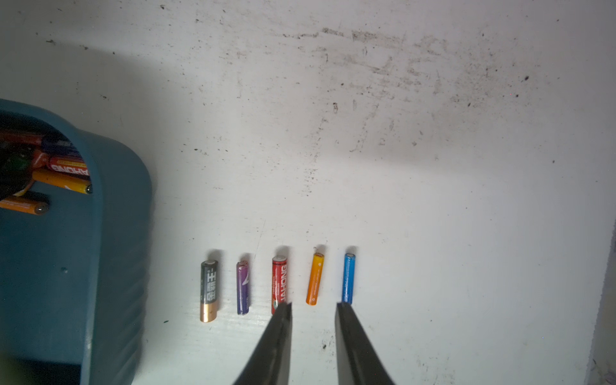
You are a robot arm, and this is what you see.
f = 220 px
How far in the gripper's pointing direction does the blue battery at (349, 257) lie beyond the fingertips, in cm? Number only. 9.0
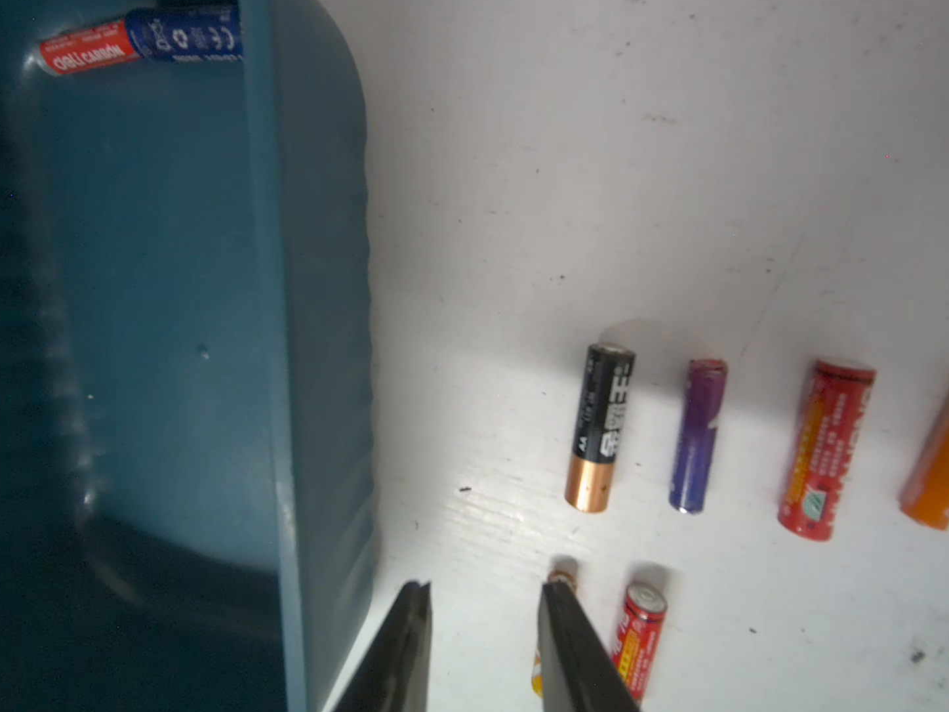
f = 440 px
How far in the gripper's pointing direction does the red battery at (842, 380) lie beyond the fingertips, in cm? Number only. 3.8
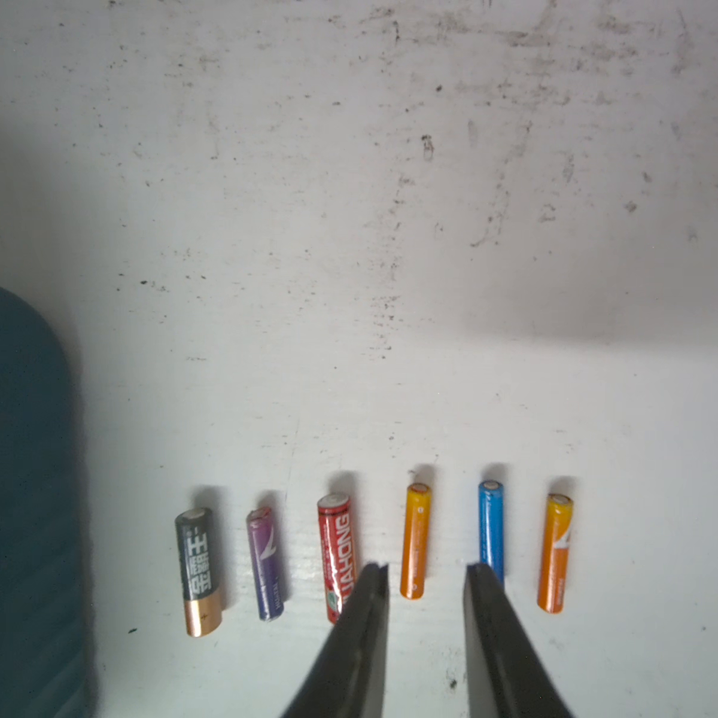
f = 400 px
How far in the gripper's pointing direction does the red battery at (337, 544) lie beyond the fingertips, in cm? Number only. 4.9
